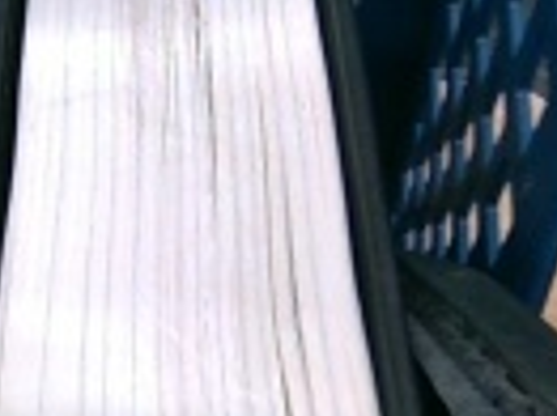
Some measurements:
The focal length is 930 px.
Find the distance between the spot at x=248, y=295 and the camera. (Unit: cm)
8.9 cm
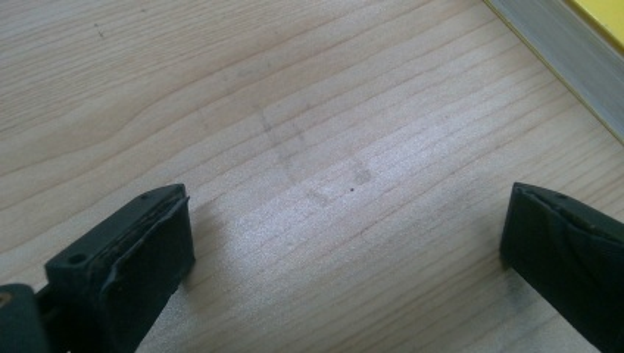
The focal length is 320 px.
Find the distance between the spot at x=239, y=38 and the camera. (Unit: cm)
12.2 cm
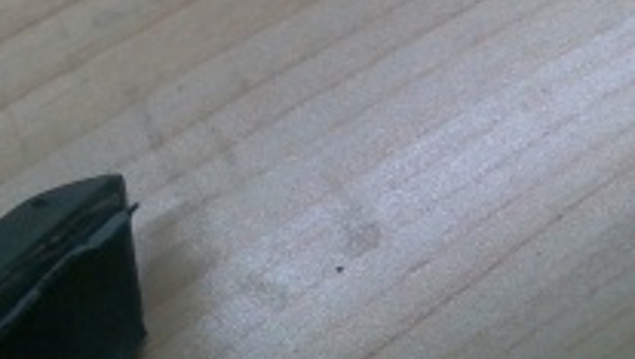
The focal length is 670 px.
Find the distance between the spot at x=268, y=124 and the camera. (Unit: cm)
10.7 cm
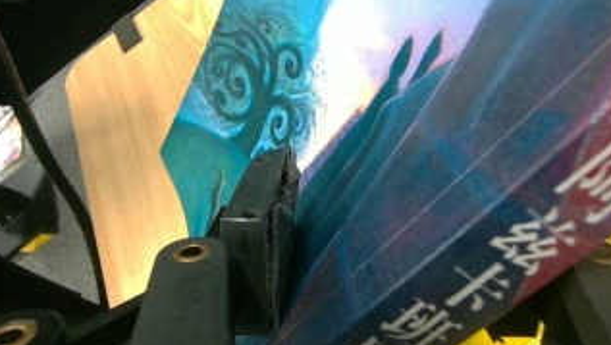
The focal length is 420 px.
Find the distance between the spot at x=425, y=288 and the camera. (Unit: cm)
6.2 cm
